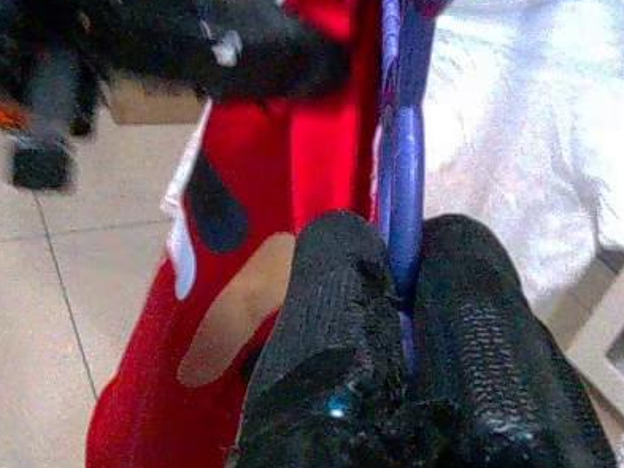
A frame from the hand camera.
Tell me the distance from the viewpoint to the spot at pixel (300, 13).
Roughly 7.5 in from the viewpoint.

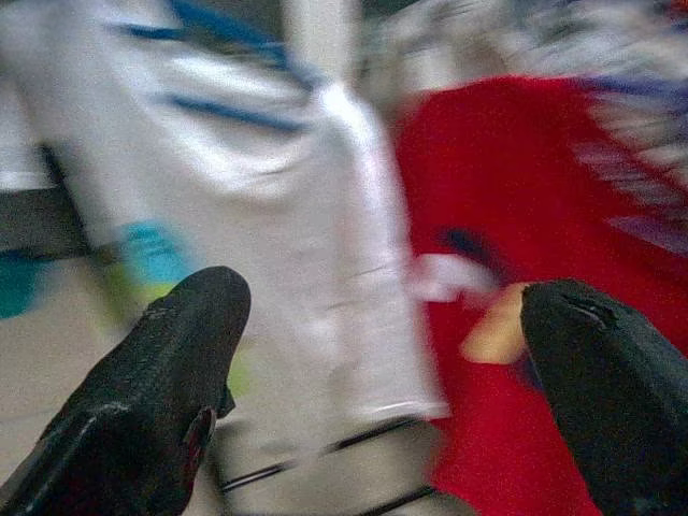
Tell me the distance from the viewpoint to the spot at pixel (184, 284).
Roughly 3.4 in from the viewpoint.

